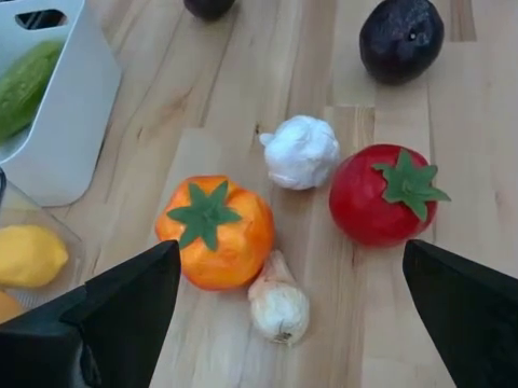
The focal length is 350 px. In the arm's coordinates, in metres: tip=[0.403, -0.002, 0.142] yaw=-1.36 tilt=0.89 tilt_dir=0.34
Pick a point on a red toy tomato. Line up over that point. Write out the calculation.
Red toy tomato: pixel (383, 196)
Spot straight below the gripper: (310, 334)
Gap right in the image ≈ 0.049 m
Gap up in the image ≈ 0.062 m
Image right, in the arm's axes = (cos(yaw), sin(yaw)) = (cos(-1.36), sin(-1.36)) = (0.209, -0.978)
Image up, in the arm's axes = (-sin(yaw), cos(yaw)) = (0.978, 0.209)
Move = gap right × image right + gap up × image up = 0.049 × (0.209, -0.978) + 0.062 × (0.978, 0.209) = (0.071, -0.035) m
Target = tip + move = (0.403, -0.002) + (0.071, -0.035) = (0.474, -0.037) m
Length of the move = √(0.071² + (-0.035)²) = 0.079 m
Lined up to begin with (within 0.02 m)? 0.079 ≥ 0.02, so no
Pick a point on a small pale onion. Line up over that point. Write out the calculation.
Small pale onion: pixel (278, 304)
Spot straight below the gripper: (310, 334)
Gap right in the image ≈ -0.017 m
Gap up in the image ≈ 0.013 m
Image right, in the arm's axes = (cos(yaw), sin(yaw)) = (cos(-1.36), sin(-1.36)) = (0.209, -0.978)
Image up, in the arm's axes = (-sin(yaw), cos(yaw)) = (0.978, 0.209)
Move = gap right × image right + gap up × image up = -0.017 × (0.209, -0.978) + 0.013 × (0.978, 0.209) = (0.009, 0.019) m
Target = tip + move = (0.403, -0.002) + (0.009, 0.019) = (0.412, 0.017) m
Length of the move = √(0.009² + 0.019²) = 0.021 m
Lined up to begin with (within 0.02 m)? 0.021 ≥ 0.02, so no
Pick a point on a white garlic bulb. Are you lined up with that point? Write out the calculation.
White garlic bulb: pixel (300, 151)
Spot straight below the gripper: (310, 334)
Gap right in the image ≈ 0.003 m
Gap up in the image ≈ 0.115 m
Image right, in the arm's axes = (cos(yaw), sin(yaw)) = (cos(-1.36), sin(-1.36)) = (0.209, -0.978)
Image up, in the arm's axes = (-sin(yaw), cos(yaw)) = (0.978, 0.209)
Move = gap right × image right + gap up × image up = 0.003 × (0.209, -0.978) + 0.115 × (0.978, 0.209) = (0.113, 0.021) m
Target = tip + move = (0.403, -0.002) + (0.113, 0.021) = (0.516, 0.019) m
Length of the move = √(0.113² + 0.021²) = 0.115 m
Lined up (within 0.02 m)? 0.115 ≥ 0.02, so no
